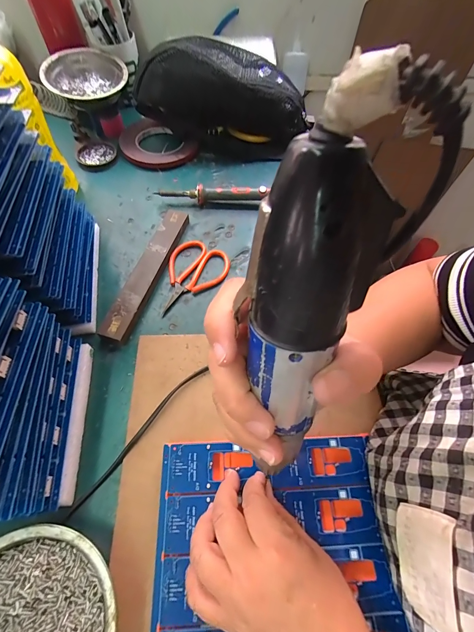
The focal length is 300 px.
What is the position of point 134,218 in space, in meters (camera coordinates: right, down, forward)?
(-0.150, -0.144, 0.438)

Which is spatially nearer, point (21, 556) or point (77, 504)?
point (21, 556)

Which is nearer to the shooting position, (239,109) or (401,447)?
(401,447)

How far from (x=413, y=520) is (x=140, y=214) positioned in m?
0.456

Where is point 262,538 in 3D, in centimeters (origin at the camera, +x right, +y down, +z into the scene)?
(1.7, 14.6, 19.5)

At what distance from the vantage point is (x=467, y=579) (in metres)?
0.157

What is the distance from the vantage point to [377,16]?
0.461 metres

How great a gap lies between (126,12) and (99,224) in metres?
0.374

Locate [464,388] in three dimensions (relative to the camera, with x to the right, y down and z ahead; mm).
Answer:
(152, 49, 200)

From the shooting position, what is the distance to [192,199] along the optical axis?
44.8 centimetres

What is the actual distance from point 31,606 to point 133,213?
425 millimetres

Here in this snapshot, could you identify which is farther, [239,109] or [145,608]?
[239,109]

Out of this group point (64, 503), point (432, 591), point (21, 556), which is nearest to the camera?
point (432, 591)

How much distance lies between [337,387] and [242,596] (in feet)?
0.528

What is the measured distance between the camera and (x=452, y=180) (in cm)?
75.0

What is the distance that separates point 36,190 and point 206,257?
0.643ft

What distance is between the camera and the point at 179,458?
267 millimetres

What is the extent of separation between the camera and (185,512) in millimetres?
248

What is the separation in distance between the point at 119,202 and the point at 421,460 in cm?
47.7

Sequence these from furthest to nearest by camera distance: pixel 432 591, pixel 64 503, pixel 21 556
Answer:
1. pixel 64 503
2. pixel 21 556
3. pixel 432 591

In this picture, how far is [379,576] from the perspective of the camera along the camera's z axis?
23.2cm

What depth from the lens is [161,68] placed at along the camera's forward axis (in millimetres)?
429

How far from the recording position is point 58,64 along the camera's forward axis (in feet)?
1.563
